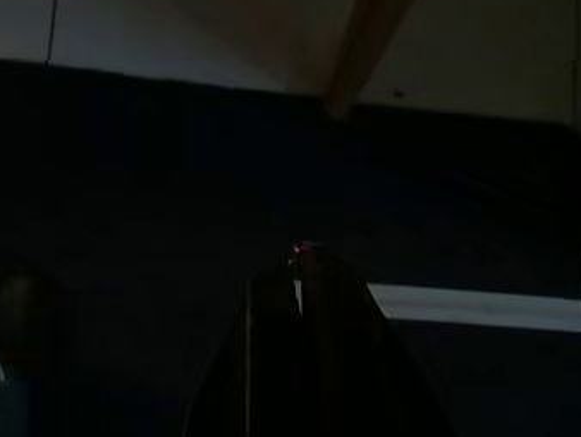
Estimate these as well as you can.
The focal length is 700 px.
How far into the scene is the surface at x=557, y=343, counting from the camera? Close to 68.0 cm.
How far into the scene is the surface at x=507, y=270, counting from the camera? Close to 67.1 cm.
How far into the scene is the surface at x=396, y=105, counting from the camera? Close to 65.3 cm.
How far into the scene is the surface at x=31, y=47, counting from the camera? Close to 59.5 cm.
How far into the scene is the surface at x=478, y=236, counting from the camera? Close to 66.5 cm.
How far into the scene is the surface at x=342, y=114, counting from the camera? Close to 62.4 cm.
